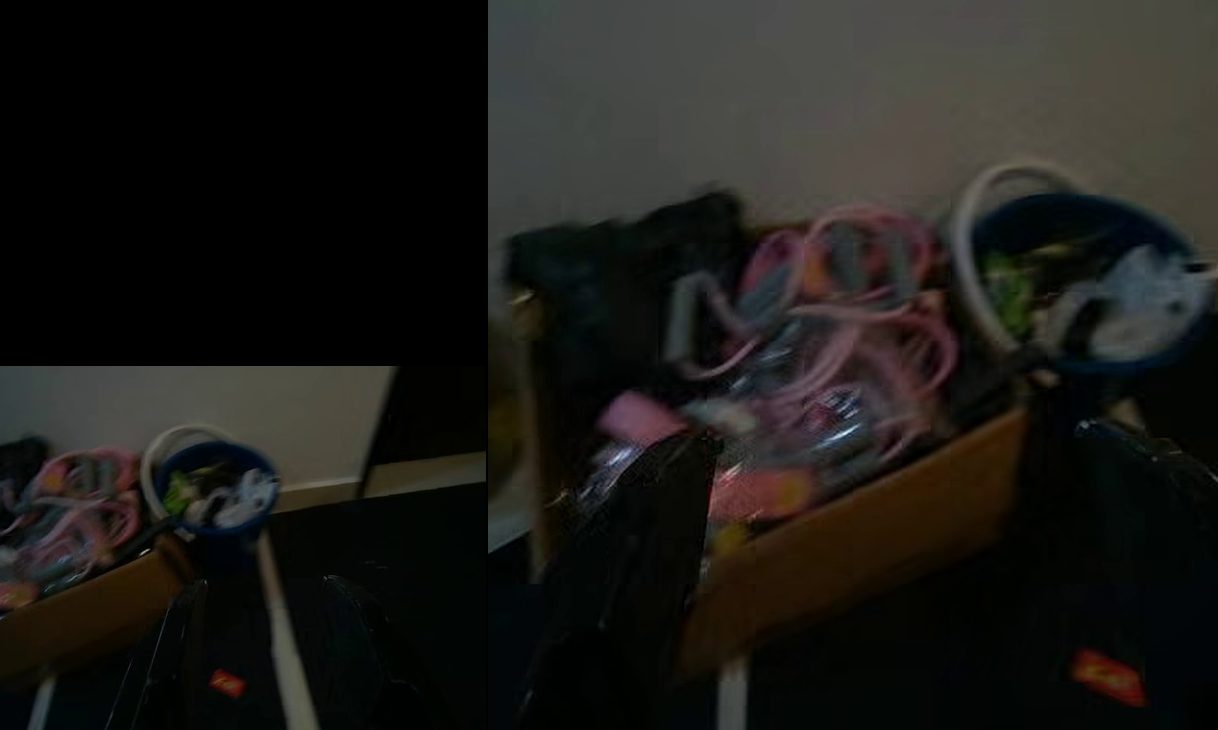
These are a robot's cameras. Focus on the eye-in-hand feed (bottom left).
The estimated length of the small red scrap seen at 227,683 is 8.5 cm.
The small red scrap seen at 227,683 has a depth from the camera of 76.1 cm.
